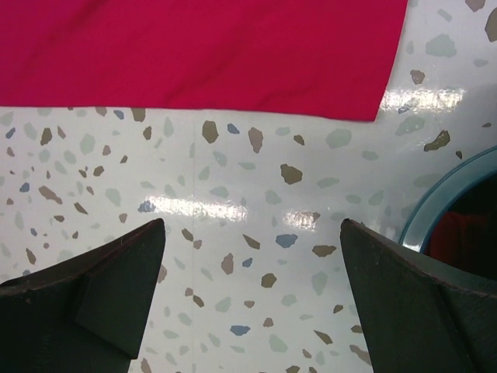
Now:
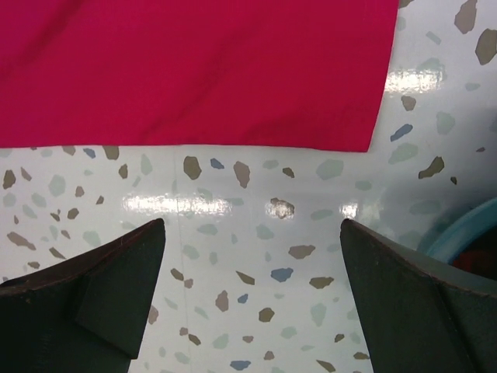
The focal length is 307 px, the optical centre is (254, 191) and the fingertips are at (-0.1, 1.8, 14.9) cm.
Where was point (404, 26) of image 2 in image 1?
[416, 3]
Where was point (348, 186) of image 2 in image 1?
[355, 155]
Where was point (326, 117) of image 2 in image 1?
[337, 87]
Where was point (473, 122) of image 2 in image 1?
[480, 97]
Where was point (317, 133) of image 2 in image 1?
[328, 102]
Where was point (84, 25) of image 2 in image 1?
out of view
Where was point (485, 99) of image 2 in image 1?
[493, 75]
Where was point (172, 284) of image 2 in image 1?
[181, 244]
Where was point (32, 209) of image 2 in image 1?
[63, 165]
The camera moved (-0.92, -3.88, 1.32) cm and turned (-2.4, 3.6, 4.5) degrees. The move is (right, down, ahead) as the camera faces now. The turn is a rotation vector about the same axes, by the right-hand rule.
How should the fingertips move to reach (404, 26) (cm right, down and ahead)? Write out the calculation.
In image 1: (416, 3)
Lens distortion: small
Without the rotation = (416, 3) rotated by (2.4, -3.6, -4.5) degrees = (381, -21)
Parallax in y = -21 − 26 = -47 px
Pixels from centre = -21 − 191 = -212 px
Depth = (focal length × move down − pixels from centre × move ahead) / parallax = (307 × (-3.88) − (-212) × 1.32) / (-47) = (-1191.16 − (-279.84)) / (-47) = -911.32 / (-47) = 19.4 cm
Right of the camera ≈ 9.6 cm
Down from the camera ≈ -10.6 cm
From the fingertips = (right, down, depth) − fingertips = (9.6, -10.6, 19.4) − (-0.1, 1.8, 14.9) = (9.7, -12.4, 4.5) cm
Would closing now pinch that exact spot? no
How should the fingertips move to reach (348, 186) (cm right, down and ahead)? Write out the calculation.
In image 1: (355, 155)
Lens distortion: small
Without the rotation = (355, 155) rotated by (2.4, -3.6, -4.5) degrees = (331, 136)
Parallax in y = 136 − 186 = -50 px
Pixels from centre = 136 − 191 = -55 px
Depth = (focal length × move down − pixels from centre × move ahead) / parallax = (307 × (-3.88) − (-55) × 1.32) / (-50) = (-1191.16 − (-72.6)) / (-50) = -1118.56 / (-50) = 22.4 cm
Right of the camera = (x − centre x) × depth / focal length = (348 − 254) × 22.4 / 307 = 6.9 cm
Down from the camera = (y − centre y) × depth / focal length = (186 − 191) × 22.4 / 307 = -0.4 cm
From the fingertips = (right, down, depth) − fingertips = (6.9, -0.4, 22.4) − (-0.1, 1.8, 14.9) = (7.0, -2.2, 7.5) cm
Would closing now pinch that exact spot? no
